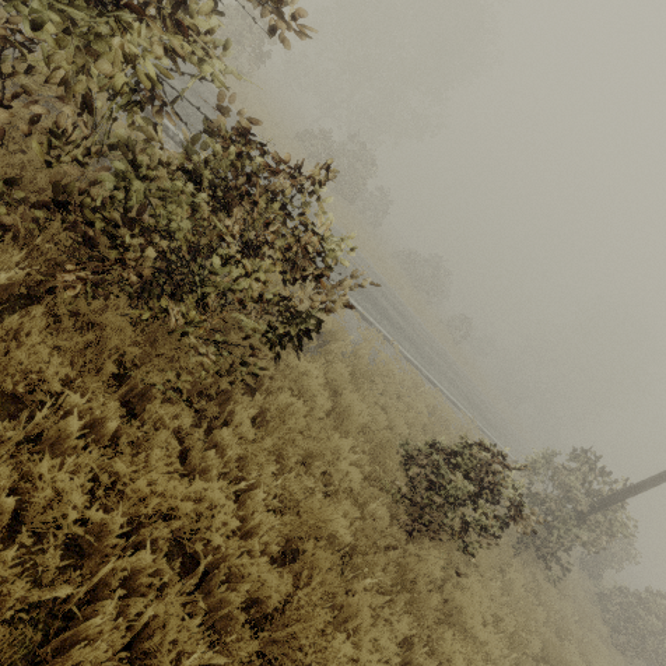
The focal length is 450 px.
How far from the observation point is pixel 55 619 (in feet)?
8.84

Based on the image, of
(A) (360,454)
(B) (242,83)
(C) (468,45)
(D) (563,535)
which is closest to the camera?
(A) (360,454)

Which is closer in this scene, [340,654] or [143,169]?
[143,169]

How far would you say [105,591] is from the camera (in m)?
2.86

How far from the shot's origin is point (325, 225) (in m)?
3.93

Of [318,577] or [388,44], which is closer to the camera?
[318,577]

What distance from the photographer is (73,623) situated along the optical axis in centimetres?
273

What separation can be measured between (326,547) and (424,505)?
2332 mm

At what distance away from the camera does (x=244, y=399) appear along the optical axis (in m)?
5.10

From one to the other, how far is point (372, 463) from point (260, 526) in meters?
3.43

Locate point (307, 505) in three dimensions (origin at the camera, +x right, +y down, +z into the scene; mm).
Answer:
(-266, 1784, 4686)

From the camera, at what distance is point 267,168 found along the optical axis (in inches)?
152

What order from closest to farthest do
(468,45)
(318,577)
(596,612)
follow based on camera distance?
(318,577) < (596,612) < (468,45)

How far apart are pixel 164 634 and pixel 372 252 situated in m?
24.2

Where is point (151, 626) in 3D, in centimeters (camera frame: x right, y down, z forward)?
(-112, 182, 283)

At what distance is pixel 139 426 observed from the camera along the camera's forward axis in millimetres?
3911

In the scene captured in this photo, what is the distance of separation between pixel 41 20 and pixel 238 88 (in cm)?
1904

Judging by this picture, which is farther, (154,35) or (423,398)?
(423,398)

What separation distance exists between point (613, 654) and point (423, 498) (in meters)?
13.8

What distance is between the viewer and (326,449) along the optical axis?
598 cm

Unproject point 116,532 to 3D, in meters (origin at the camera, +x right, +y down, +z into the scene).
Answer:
(-1.44, 1.33, 3.03)

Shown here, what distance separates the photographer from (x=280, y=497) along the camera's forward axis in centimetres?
487

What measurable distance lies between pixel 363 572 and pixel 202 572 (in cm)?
232
